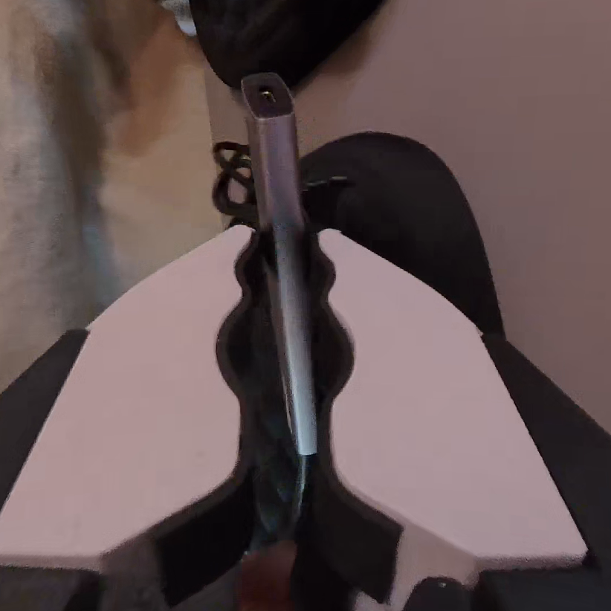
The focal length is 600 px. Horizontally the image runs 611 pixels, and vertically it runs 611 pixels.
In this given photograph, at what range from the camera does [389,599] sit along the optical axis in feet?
0.247

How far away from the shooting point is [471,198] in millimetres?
172

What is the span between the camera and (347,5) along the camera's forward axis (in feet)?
0.637

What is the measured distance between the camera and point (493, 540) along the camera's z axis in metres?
0.068

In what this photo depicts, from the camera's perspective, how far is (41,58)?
295 millimetres
